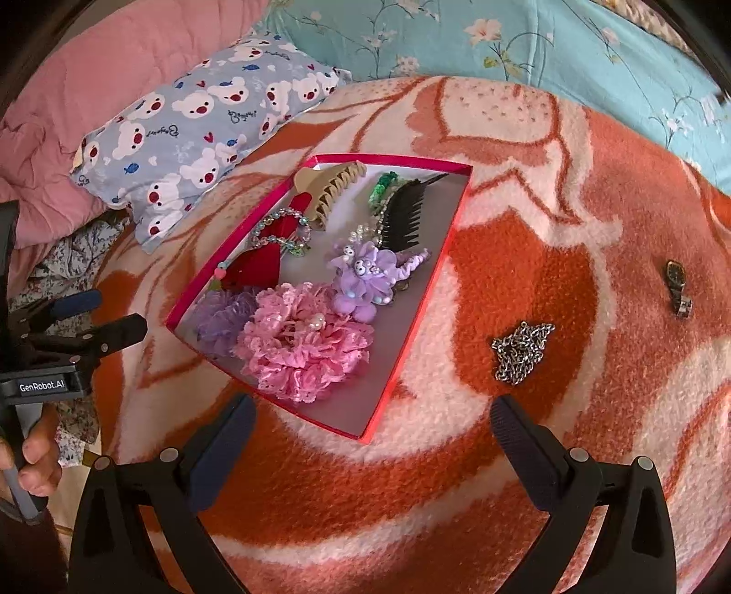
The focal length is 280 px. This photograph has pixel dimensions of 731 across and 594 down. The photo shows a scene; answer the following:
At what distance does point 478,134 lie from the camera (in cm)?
32.2

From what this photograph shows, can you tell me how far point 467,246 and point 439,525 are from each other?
21.8cm

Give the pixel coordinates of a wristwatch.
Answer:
(678, 285)

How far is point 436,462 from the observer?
151 millimetres

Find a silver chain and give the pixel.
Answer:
(521, 349)

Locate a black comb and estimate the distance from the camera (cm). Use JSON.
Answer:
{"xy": [405, 219], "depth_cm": 23.4}

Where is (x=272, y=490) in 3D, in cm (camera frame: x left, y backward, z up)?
(6.5, -15.0, -11.6)

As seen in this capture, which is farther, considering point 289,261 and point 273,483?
point 289,261

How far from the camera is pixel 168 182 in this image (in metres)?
0.328

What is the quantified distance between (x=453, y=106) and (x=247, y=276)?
41.7cm

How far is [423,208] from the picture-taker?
10.26 inches

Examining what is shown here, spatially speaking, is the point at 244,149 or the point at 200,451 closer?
the point at 200,451

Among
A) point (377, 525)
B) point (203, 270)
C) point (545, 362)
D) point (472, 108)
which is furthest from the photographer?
point (472, 108)

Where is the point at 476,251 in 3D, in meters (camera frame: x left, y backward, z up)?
(-0.093, -0.232, 0.055)

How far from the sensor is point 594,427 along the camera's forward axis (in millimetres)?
126

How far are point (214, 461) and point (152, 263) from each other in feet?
1.290

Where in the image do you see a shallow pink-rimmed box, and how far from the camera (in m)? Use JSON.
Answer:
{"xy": [413, 329], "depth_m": 0.168}

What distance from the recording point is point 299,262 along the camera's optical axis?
25.3 centimetres

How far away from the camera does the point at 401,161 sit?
294mm

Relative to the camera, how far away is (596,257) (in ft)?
0.691

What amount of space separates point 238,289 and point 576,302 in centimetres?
28.1
